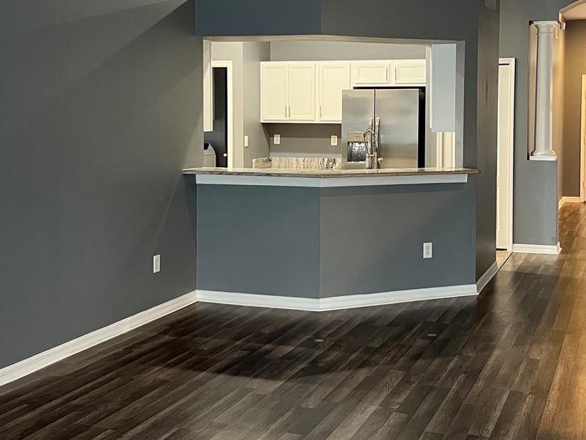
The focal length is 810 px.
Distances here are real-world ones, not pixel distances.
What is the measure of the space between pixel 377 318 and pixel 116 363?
1801 mm

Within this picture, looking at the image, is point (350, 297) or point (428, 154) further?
point (428, 154)

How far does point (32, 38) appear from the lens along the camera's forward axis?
4.30 m

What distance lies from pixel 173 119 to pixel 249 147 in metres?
3.46

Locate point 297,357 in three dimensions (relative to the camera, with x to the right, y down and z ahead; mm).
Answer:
(31, 775, 4717)

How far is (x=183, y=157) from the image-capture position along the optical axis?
5.83 meters

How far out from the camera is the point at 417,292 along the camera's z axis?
20.0ft

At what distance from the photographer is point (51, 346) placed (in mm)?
4644

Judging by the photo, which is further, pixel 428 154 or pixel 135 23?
pixel 428 154

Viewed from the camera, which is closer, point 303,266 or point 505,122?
point 303,266

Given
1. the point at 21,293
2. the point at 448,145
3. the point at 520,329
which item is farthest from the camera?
the point at 448,145

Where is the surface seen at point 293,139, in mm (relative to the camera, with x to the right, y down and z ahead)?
(7, -947, 9422)

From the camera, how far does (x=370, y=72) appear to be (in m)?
8.68

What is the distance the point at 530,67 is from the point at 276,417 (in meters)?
5.23

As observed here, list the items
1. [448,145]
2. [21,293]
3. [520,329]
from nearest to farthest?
1. [21,293]
2. [520,329]
3. [448,145]

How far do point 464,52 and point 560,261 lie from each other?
2577mm

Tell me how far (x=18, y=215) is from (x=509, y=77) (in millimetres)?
5107

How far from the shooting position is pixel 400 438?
354cm

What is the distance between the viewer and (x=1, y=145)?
13.7 feet

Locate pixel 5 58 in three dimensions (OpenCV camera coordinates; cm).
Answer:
(-146, -82, 413)

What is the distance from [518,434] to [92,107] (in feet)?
9.72

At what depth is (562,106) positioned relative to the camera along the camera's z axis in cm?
1056

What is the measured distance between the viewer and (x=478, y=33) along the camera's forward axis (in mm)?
6088
